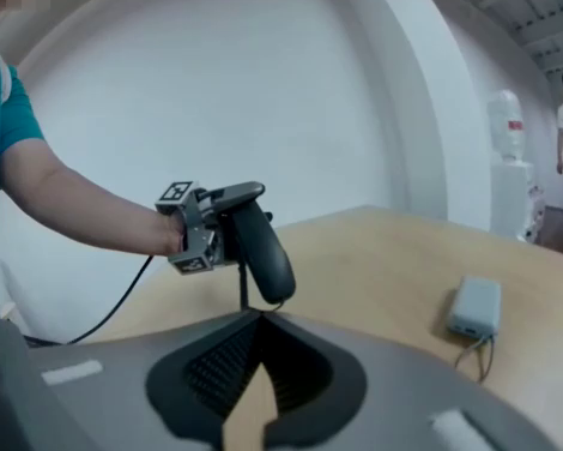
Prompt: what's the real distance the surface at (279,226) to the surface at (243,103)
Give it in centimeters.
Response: 58.7 cm

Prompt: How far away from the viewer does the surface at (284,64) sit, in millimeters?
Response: 698 mm

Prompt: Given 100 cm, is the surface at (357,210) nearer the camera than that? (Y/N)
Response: Y

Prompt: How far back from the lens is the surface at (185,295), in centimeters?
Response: 40.1 cm

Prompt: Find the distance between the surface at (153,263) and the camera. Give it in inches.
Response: 31.1 in

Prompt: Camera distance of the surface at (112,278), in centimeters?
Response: 76.7 cm

